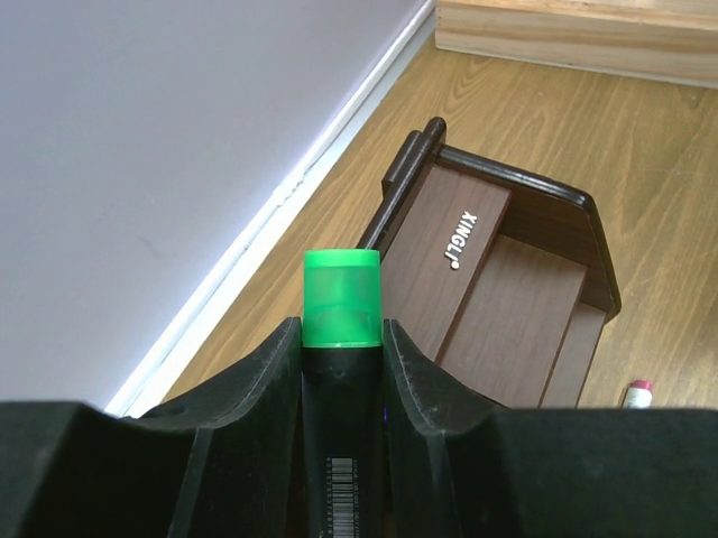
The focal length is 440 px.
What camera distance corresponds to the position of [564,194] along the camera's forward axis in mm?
191

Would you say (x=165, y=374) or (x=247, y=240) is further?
(x=247, y=240)

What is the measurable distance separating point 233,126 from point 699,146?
36.0 centimetres

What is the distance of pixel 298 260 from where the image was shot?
0.35 m

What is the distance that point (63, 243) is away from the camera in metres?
0.25

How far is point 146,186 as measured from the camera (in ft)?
0.91

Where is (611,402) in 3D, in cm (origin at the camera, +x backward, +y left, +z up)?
(-27.5, -15.8, -8.1)

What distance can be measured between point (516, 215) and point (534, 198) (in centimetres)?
1.7

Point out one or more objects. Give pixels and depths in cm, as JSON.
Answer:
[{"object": "green-capped highlighter", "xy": [343, 303], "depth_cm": 14.0}, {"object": "dark brown organiser", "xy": [494, 280], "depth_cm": 22.6}, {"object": "pink marker cap", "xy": [642, 385], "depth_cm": 26.8}]

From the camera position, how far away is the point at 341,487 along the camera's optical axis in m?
0.14

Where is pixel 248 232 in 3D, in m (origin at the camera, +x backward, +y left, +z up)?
(-0.376, 0.097, 0.036)

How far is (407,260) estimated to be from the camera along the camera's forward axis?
19.2 cm

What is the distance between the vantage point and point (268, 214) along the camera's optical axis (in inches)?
15.18

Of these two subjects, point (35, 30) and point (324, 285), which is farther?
point (35, 30)

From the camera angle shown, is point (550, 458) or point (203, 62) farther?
point (203, 62)

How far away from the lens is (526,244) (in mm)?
232

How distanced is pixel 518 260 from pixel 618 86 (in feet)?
0.85

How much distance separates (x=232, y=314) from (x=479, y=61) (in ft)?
1.06
